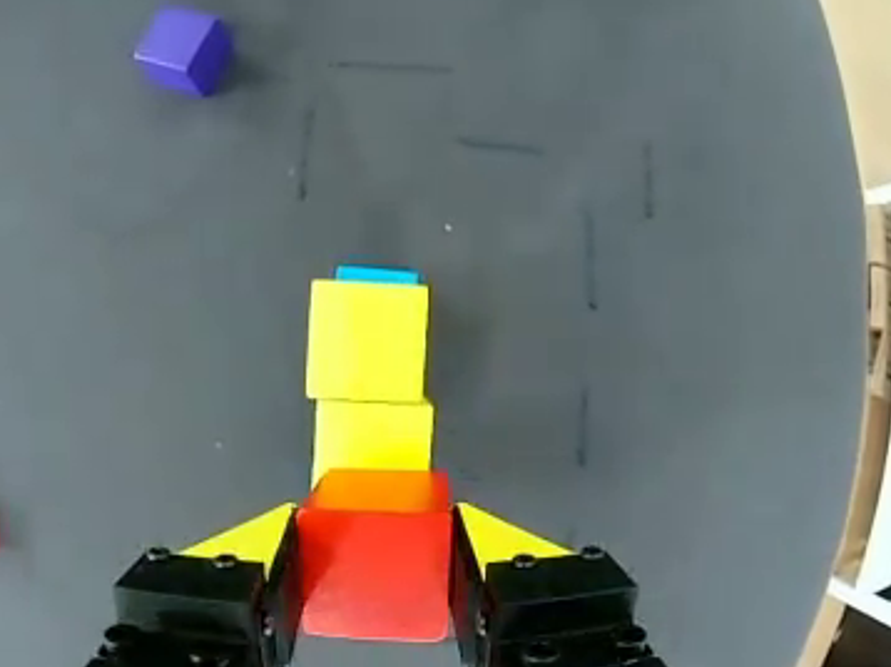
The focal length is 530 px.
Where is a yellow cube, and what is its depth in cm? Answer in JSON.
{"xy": [364, 327], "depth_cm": 13.4}
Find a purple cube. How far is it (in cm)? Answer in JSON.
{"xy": [187, 46], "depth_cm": 19.2}
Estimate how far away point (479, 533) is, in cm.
8.7
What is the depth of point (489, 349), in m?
0.23
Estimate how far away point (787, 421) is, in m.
0.23
